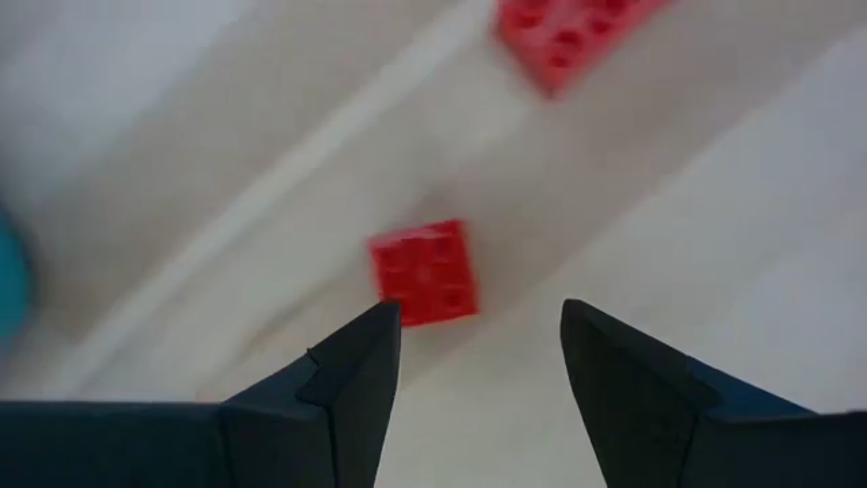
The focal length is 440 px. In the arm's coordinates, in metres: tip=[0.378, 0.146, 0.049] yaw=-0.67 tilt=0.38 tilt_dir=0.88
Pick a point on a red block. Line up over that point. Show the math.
Red block: pixel (420, 255)
Where the gripper would land: (468, 311)
Error right in the picture ≈ -0.016 m
Error up in the picture ≈ 0.018 m
Picture right, in the arm's axes = (cos(yaw), sin(yaw)) = (cos(-0.67), sin(-0.67)) = (0.784, -0.621)
Picture up, in the arm's axes = (-sin(yaw), cos(yaw)) = (0.621, 0.784)
Move = error right * picture right + error up * picture up = -0.016 * (0.784, -0.621) + 0.018 * (0.621, 0.784) = (-0.001, 0.024) m
New position = tip + move = (0.378, 0.146) + (-0.001, 0.024) = (0.377, 0.170) m
Length of the move = sqrt((-0.001)^2 + 0.024^2) = 0.024 m
Lined up before moving (within 0.02 m)? 0.024 >= 0.02, so no
